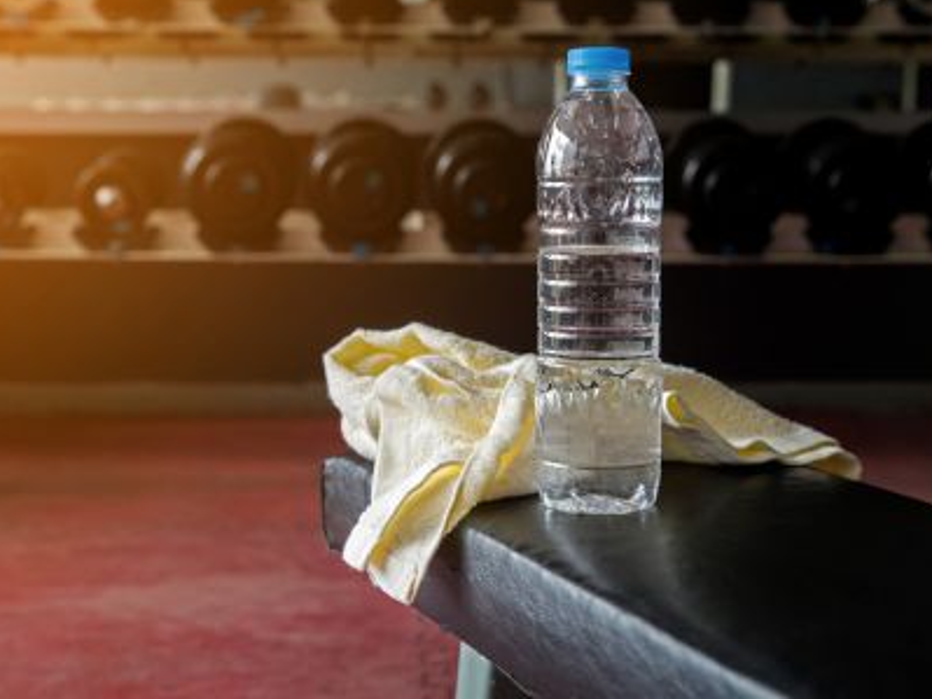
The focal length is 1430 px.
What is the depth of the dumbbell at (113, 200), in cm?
425.0
